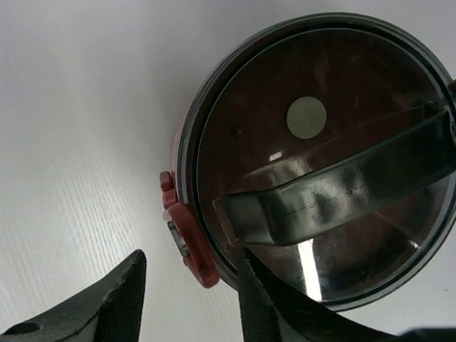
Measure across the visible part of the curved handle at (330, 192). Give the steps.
Actual size: about 10.0 cm
Endpoints: (225, 233), (455, 144)
Size in pixels = sqrt((455 - 225)^2 + (233 - 144)^2) = 247 px
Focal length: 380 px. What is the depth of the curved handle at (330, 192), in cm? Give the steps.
Distance = focal length * actual size / size in pixels = 380 * 10.0 / 247 = 15.4 cm
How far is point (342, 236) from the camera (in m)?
0.189
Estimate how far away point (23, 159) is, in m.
0.334
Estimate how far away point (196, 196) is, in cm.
17.5
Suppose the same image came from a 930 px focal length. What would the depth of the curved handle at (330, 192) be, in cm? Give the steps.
Distance = focal length * actual size / size in pixels = 930 * 10.0 / 247 = 37.7 cm
